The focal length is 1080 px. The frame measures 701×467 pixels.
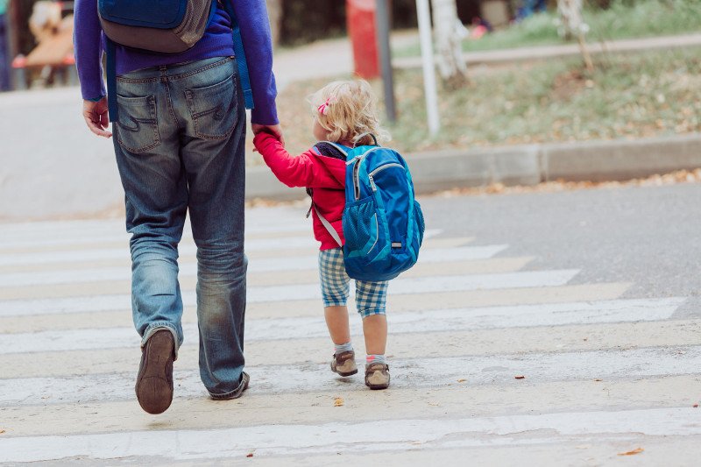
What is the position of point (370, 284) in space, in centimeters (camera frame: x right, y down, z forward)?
(7, 19, 402)

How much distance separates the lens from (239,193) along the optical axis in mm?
3811

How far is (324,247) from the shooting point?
13.2ft

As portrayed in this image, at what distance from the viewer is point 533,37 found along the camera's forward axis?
1520 cm

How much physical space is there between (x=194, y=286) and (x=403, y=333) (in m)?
1.94

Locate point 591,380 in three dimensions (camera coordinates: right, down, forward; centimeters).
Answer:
(87, 53, 391)

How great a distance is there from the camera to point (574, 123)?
10781 millimetres

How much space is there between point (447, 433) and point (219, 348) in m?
0.93

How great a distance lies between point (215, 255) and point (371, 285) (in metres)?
0.61

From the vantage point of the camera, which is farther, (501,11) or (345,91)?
(501,11)

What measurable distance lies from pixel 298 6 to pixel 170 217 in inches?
822

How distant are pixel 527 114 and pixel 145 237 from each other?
811 centimetres

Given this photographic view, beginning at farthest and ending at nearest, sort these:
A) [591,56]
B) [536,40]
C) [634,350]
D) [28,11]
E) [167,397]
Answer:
1. [28,11]
2. [536,40]
3. [591,56]
4. [634,350]
5. [167,397]

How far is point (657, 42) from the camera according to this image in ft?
41.9

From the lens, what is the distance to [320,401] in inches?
153

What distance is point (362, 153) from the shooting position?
12.7 feet

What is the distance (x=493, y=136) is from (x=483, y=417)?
7547mm

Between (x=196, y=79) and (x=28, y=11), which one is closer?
(x=196, y=79)

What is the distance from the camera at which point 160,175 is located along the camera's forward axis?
12.0 ft

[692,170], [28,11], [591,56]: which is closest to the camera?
[692,170]

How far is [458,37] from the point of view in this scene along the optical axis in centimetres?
1241

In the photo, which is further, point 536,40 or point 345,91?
point 536,40

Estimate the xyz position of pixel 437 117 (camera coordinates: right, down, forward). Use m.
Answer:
(0.91, -1.20, 11.24)
